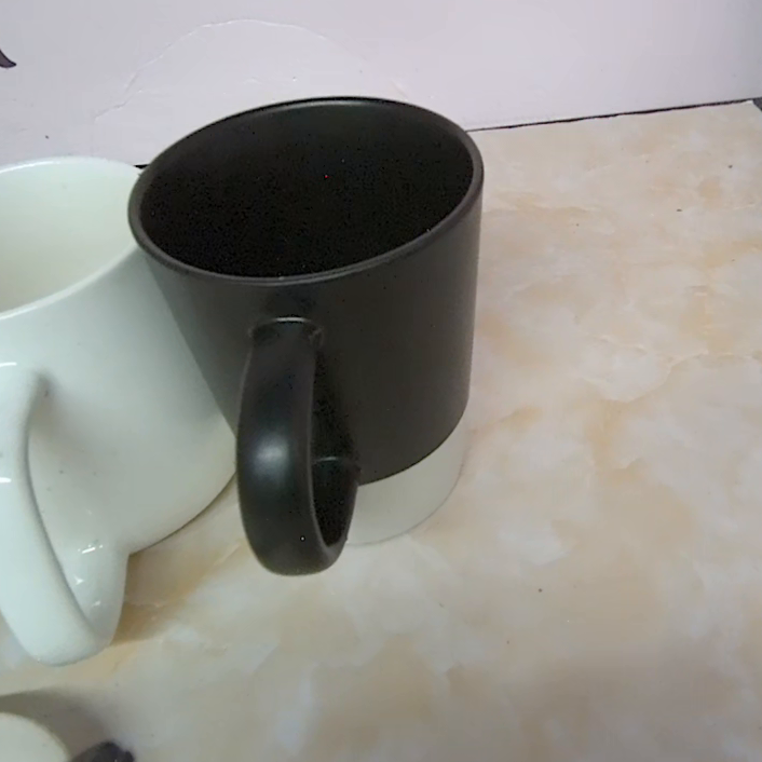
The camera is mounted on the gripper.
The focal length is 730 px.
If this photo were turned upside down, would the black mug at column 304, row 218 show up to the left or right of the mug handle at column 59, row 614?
left
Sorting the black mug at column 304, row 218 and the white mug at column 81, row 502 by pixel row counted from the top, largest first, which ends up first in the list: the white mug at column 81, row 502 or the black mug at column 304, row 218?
the white mug
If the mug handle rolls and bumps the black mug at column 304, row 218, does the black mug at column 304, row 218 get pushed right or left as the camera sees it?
right
